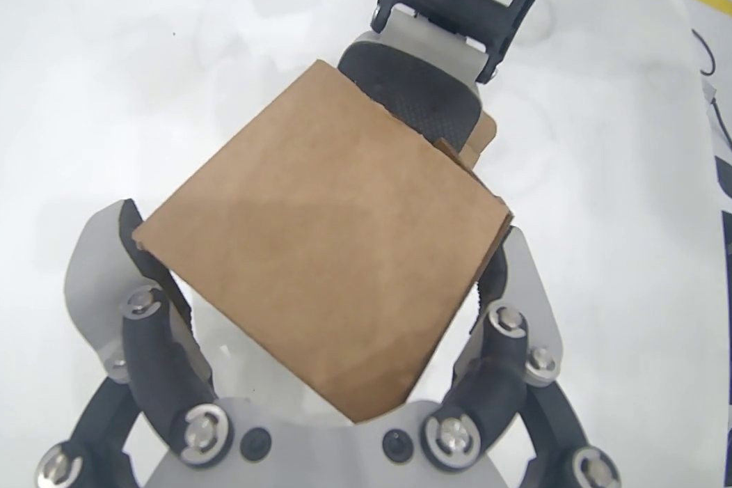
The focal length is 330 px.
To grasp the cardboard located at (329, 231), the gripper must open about 3.2 inches.
